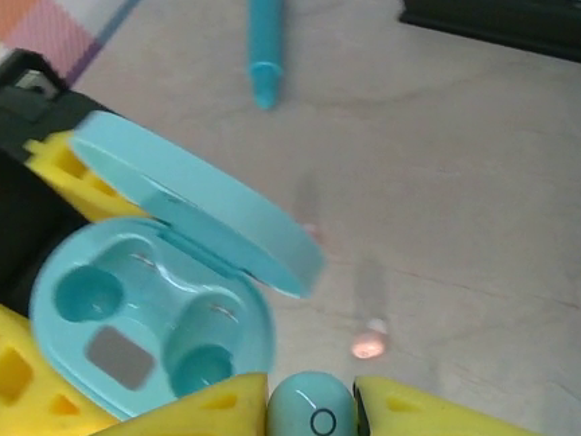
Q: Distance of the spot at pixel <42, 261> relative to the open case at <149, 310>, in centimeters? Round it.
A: 8cm
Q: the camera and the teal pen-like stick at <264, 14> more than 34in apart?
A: No
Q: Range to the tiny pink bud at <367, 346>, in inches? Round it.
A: 13in
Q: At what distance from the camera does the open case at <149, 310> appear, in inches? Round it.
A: 5in
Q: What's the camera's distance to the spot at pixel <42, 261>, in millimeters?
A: 176mm
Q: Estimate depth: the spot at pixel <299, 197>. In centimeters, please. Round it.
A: 43cm
